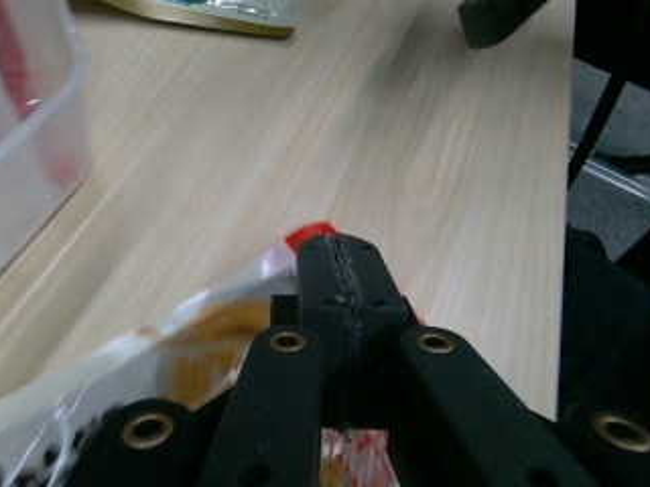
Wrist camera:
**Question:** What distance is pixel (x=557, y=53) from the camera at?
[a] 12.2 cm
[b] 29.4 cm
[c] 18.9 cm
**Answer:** [b]

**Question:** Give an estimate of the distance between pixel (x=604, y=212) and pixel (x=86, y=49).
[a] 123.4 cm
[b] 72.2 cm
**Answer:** [a]

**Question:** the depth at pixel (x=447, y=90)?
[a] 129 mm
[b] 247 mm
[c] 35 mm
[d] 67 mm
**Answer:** [b]

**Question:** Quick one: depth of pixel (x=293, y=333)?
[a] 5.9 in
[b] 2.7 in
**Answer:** [b]

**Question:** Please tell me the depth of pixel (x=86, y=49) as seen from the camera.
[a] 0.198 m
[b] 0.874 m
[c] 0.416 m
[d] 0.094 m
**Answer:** [a]

